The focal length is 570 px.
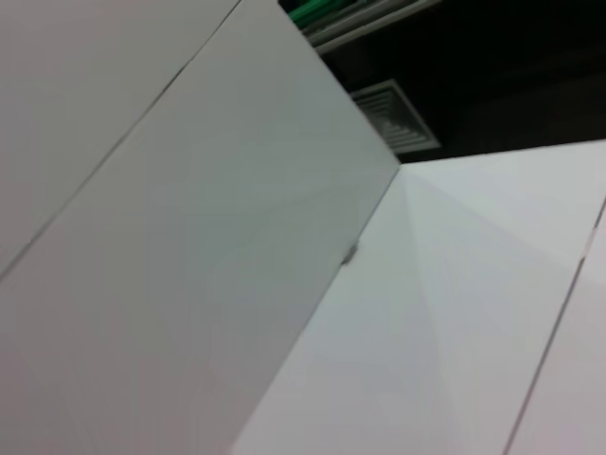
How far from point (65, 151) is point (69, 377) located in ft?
0.926

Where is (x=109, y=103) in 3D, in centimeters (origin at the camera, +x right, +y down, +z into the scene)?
(-25.9, -16.2, 74.8)

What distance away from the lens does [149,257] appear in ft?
2.578

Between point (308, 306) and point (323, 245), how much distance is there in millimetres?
107

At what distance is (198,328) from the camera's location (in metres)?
0.835

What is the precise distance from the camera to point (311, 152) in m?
0.959

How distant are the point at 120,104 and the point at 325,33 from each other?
7.288ft

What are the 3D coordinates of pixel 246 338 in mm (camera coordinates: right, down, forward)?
(-97, 170, 889)

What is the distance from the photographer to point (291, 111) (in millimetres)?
930

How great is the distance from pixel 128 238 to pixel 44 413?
23.6cm

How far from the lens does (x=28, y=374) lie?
0.693 metres

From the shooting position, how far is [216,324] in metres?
0.855

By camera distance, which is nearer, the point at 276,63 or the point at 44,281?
the point at 44,281

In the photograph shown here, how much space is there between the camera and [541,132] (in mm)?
2702

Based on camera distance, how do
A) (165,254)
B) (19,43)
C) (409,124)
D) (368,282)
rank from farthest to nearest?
(409,124), (368,282), (165,254), (19,43)

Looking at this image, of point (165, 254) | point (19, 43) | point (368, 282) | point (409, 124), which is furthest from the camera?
point (409, 124)

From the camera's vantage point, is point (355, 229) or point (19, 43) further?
point (355, 229)

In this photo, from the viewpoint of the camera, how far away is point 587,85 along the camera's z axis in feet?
8.338

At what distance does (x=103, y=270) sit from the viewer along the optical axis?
747 millimetres

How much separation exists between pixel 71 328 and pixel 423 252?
515 millimetres

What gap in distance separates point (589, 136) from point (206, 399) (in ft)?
7.319

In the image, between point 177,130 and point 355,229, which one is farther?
point 355,229

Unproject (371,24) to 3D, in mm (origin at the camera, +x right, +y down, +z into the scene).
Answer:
(277, -911, 2563)
